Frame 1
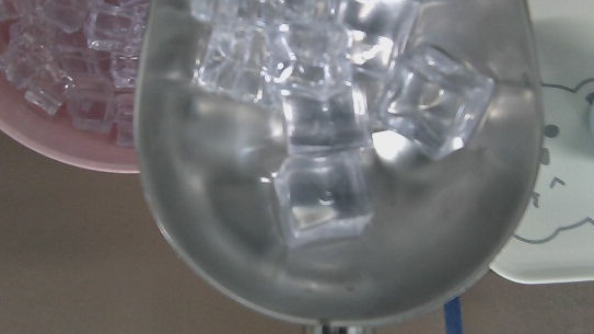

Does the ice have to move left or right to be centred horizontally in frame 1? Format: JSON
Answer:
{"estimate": "left"}
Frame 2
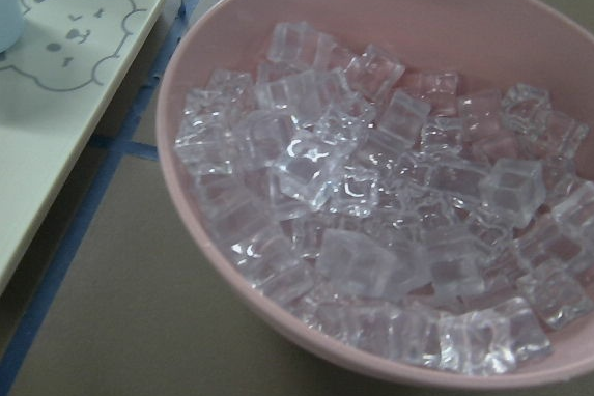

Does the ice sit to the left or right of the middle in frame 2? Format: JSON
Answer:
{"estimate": "right"}
